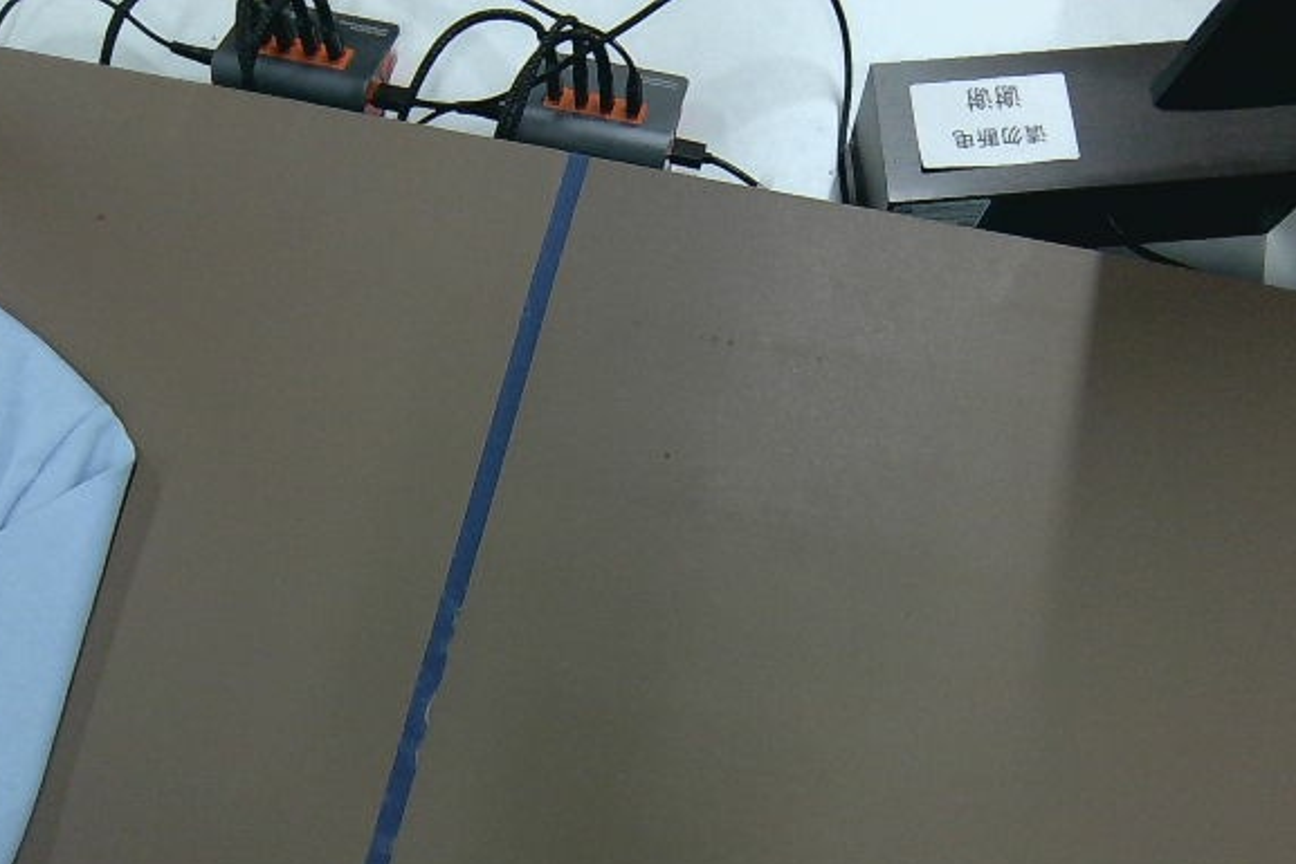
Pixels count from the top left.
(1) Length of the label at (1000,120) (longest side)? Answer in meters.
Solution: about 0.079 meters
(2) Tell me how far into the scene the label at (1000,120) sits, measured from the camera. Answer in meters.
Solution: about 0.529 meters
